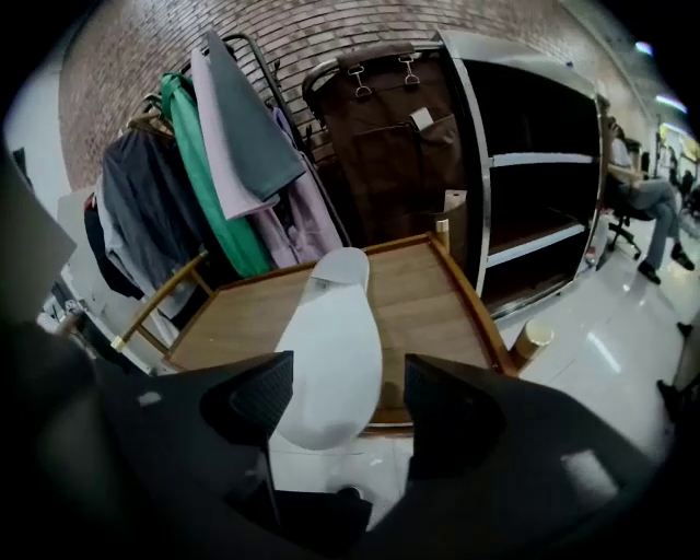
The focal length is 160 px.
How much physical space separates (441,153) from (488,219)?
197 mm

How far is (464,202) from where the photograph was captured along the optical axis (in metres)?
0.327

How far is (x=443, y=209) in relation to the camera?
35.1cm

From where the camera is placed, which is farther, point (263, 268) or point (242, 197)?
point (263, 268)

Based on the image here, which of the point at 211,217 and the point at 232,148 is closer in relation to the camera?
the point at 232,148

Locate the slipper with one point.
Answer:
(327,351)

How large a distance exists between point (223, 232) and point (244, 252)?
0.258ft

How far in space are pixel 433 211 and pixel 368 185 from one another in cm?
17.0

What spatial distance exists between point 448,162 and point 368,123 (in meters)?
0.188

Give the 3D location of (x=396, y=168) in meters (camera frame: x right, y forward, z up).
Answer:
(0.099, 0.310, 0.229)

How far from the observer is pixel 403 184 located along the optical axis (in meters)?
0.333

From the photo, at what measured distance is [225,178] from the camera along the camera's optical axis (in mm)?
260

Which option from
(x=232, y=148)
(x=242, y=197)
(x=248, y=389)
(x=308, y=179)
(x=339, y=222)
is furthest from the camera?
(x=339, y=222)

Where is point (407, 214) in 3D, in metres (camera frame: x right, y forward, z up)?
(0.140, 0.377, 0.149)

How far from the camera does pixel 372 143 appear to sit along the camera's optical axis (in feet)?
0.929

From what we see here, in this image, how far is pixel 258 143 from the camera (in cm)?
23.8

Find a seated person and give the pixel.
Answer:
(645,208)

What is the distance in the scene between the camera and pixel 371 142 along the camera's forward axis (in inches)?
11.09

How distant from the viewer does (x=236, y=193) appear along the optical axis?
0.284 meters
